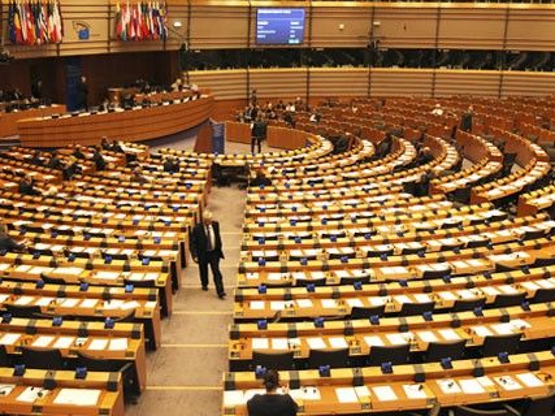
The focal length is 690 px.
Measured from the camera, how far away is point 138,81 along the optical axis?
104ft

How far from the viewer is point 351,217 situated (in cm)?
1481

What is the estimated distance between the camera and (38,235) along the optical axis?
1316 centimetres

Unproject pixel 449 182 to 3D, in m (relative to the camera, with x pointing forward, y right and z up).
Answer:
(17.81, 4.39, 0.65)

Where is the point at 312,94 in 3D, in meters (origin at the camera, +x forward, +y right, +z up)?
(35.01, 1.77, 5.77)

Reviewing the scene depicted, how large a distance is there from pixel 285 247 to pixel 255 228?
1328 millimetres

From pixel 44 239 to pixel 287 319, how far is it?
570 cm

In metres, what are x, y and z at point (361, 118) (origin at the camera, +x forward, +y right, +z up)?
(28.25, 3.44, 3.64)

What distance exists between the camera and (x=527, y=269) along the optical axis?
11332 mm

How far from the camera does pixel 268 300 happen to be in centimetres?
1018

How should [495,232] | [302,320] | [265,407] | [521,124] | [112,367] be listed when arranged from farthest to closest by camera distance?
[521,124]
[495,232]
[302,320]
[112,367]
[265,407]

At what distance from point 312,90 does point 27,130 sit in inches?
640

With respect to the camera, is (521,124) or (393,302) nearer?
(393,302)

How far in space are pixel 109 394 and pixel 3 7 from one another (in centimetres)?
1962

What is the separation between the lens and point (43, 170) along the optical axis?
1897cm

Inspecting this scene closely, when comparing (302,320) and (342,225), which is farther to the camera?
(342,225)

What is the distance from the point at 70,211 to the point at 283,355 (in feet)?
27.7

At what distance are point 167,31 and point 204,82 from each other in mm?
3407

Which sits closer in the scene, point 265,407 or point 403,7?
point 265,407

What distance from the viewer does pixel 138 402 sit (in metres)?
8.71

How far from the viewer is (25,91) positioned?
2822cm

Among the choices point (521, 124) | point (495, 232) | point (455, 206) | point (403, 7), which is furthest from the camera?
point (403, 7)

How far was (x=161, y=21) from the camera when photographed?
1151 inches
